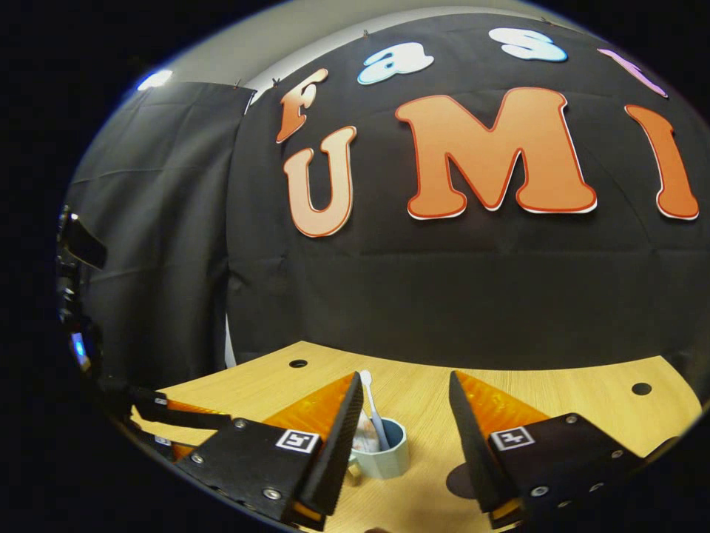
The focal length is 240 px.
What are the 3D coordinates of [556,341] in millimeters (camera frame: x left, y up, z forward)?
(-375, -165, 307)

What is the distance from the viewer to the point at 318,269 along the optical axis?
2.132 ft

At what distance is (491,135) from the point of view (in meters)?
0.31

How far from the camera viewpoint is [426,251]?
44.9cm

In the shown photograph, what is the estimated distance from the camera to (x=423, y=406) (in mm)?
339

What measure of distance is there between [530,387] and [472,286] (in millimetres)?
263

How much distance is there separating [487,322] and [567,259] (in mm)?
209

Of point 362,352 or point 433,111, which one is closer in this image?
point 433,111

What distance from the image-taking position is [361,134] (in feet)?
1.59

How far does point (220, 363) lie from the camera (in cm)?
75.4

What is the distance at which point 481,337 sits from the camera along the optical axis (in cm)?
40.8

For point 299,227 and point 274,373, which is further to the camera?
point 299,227

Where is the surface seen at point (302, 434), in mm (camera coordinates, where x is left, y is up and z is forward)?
(26, -75, 71)

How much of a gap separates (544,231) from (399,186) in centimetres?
29.9

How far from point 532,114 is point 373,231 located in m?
0.44

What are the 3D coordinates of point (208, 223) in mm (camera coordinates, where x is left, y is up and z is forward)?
(537, 172, 724)

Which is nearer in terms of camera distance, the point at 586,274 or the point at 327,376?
the point at 586,274

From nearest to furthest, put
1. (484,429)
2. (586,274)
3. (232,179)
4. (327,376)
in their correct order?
(484,429) → (586,274) → (327,376) → (232,179)

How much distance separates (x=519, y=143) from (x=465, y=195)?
15.6cm

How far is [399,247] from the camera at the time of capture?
485mm

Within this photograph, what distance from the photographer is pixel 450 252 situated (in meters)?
0.42

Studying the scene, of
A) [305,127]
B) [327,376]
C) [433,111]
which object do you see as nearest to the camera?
[433,111]

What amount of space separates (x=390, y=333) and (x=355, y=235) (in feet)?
0.91
